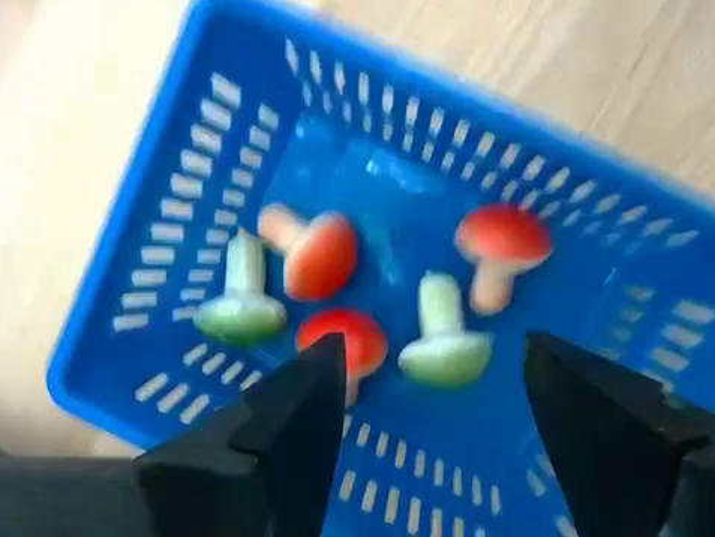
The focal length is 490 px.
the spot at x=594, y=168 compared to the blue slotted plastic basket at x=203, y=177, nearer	the spot at x=594, y=168
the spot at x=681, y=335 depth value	12 cm
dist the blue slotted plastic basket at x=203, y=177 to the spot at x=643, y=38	15 cm
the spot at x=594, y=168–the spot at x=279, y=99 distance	9 cm
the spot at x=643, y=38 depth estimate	16 cm
